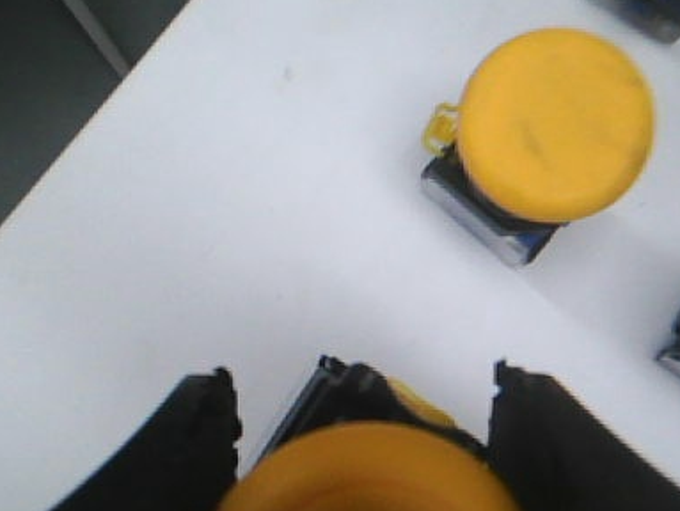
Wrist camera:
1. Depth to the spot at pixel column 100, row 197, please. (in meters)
0.245 meters
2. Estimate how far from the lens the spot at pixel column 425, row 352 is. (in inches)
9.4 inches
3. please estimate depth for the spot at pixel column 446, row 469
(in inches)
3.9 inches
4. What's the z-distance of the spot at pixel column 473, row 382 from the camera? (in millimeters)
238 millimeters
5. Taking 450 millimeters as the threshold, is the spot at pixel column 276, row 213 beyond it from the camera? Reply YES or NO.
NO
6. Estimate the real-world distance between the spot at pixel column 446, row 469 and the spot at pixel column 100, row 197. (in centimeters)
17.1 centimeters
